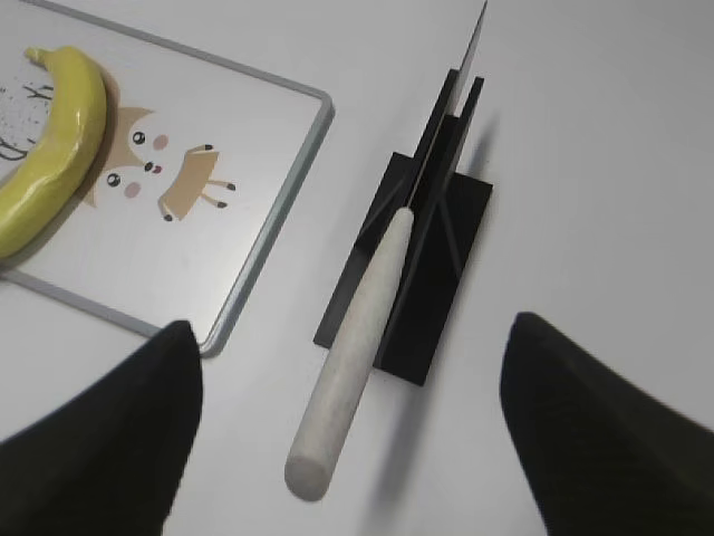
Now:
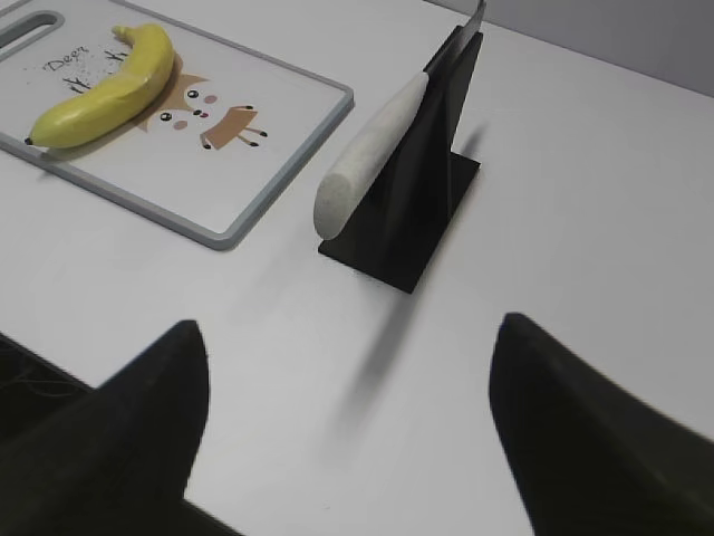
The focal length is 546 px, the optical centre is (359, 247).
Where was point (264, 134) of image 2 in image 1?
[232, 187]
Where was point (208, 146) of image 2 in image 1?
[168, 217]
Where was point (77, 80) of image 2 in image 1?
[2, 141]
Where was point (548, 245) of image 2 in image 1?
[576, 294]
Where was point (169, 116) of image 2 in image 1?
[117, 179]
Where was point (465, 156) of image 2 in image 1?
[475, 177]
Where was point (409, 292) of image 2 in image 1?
[421, 383]
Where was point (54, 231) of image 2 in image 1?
[24, 363]
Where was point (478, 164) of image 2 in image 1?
[489, 187]
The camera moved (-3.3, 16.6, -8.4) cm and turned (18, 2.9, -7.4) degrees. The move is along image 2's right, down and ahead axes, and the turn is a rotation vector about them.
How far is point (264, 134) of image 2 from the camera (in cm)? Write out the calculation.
Same point in image 1: (232, 187)
Lens distortion: small
With the camera's turn undone = (232, 187) rotated by (-18, -2.9, 7.4) degrees = (199, 342)
Parallax in y = 342 - 134 = 208 px
Pixels from centre = 342 - 247 = 95 px
Depth = (focal length * move down - pixels from centre * move ahead) / parallax = (546 * 16.6 - 95 * (-8.4)) / 208 = (9063.6 - (-798)) / 208 = 9861.6 / 208 = 47.4 cm
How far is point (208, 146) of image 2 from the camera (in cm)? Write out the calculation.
Same point in image 1: (168, 217)
Lens distortion: small
With the camera's turn undone = (168, 217) rotated by (-18, -2.9, 7.4) degrees = (125, 365)
Parallax in y = 365 - 146 = 219 px
Pixels from centre = 365 - 247 = 118 px
Depth = (focal length * move down - pixels from centre * move ahead) / parallax = (546 * 16.6 - 118 * (-8.4)) / 219 = (9063.6 - (-991.2)) / 219 = 10054.8 / 219 = 45.9 cm
